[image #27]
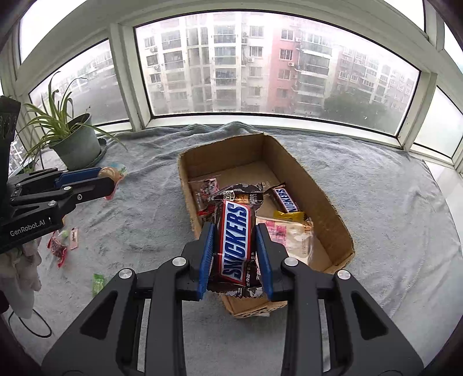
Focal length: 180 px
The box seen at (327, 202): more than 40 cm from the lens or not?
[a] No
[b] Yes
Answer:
a
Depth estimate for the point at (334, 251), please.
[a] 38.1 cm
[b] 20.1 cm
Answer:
b
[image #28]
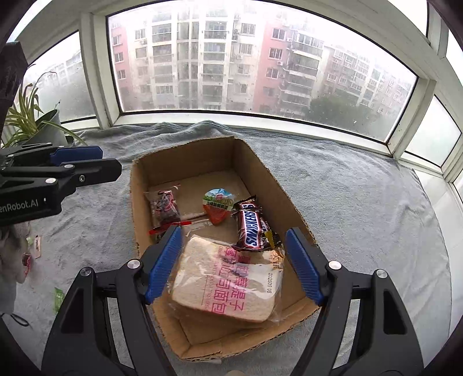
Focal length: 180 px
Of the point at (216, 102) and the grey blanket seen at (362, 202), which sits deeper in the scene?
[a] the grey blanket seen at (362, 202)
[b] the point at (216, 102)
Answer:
b
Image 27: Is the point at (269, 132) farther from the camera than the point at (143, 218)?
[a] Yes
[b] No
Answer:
a
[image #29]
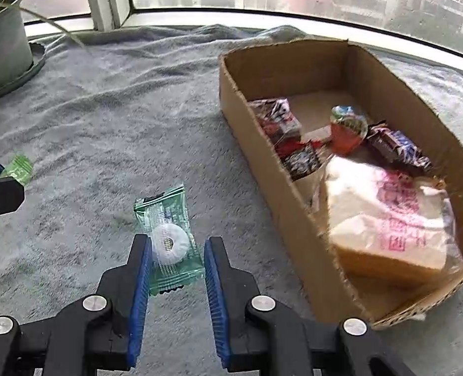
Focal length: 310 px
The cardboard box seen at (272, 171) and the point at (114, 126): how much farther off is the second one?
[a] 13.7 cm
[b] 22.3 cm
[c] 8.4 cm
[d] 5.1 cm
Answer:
c
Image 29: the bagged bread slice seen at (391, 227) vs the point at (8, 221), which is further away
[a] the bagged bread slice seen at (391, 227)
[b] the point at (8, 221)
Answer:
b
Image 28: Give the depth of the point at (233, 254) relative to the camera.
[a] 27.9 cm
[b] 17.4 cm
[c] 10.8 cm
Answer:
b
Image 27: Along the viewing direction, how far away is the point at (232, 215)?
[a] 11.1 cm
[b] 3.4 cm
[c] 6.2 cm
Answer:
a
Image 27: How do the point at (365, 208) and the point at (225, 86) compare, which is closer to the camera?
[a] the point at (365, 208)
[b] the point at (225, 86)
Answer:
a
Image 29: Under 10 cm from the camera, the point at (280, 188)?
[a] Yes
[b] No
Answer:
b
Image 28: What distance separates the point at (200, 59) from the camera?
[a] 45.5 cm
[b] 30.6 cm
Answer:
b
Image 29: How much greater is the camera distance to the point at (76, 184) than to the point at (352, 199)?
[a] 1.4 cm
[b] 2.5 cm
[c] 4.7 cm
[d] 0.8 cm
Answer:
c
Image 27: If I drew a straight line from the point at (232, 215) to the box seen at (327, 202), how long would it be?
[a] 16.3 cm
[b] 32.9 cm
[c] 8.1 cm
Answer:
a
